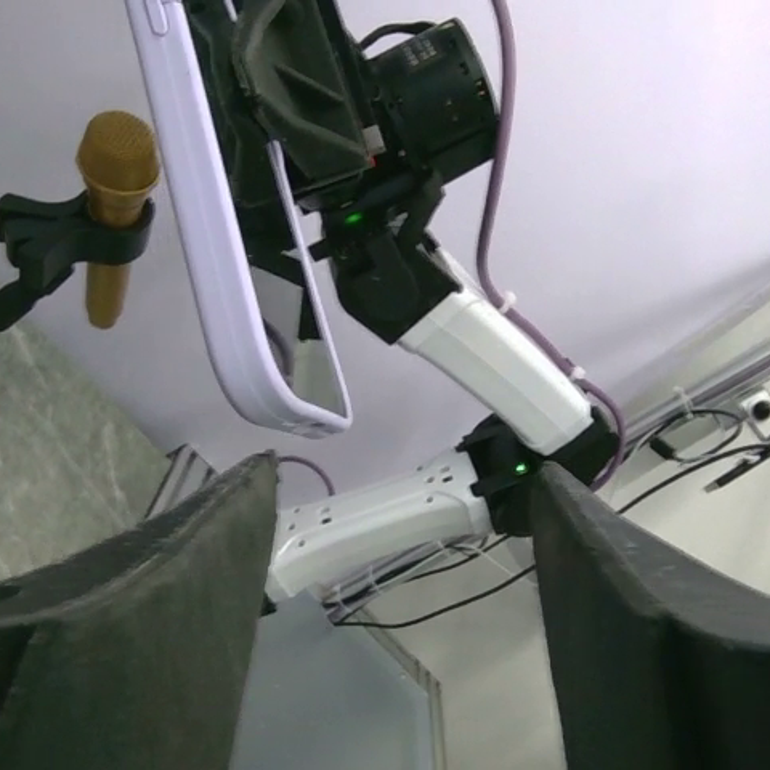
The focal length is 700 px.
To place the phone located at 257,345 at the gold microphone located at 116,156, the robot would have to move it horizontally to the left in the image.
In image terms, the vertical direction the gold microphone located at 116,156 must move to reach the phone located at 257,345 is down.
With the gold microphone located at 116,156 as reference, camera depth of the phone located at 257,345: closer.
